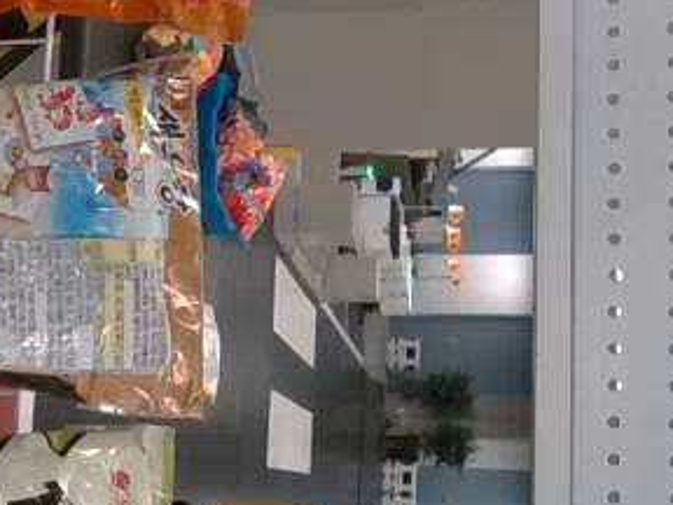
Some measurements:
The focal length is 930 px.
In this picture, how far from the camera is the spot at pixel [54, 272]?
Options: 727 millimetres | 1359 millimetres | 389 millimetres | 2538 millimetres
=> 389 millimetres
Measure the spot at pixel [29, 438] to the spot at pixel [592, 71], straight line.
Options: 183 millimetres | 69 millimetres | 113 millimetres | 297 millimetres
=> 297 millimetres
From this vantage point, how far off is the spot at pixel [19, 344]?
Options: 780 millimetres | 377 millimetres
=> 377 millimetres
